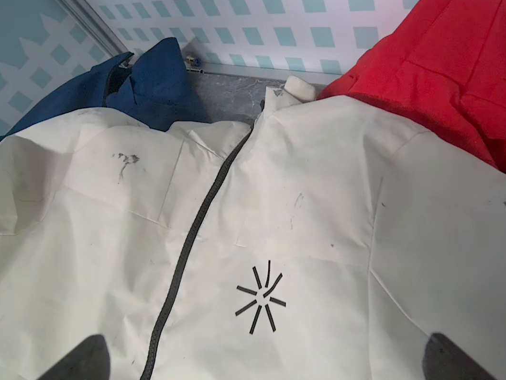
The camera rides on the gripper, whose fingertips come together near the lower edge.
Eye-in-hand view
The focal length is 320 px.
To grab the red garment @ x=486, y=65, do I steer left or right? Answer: right
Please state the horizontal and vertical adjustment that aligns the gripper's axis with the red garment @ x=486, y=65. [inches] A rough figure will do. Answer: 7 inches right / 2 inches up
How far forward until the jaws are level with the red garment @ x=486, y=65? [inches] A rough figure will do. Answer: around 9 inches
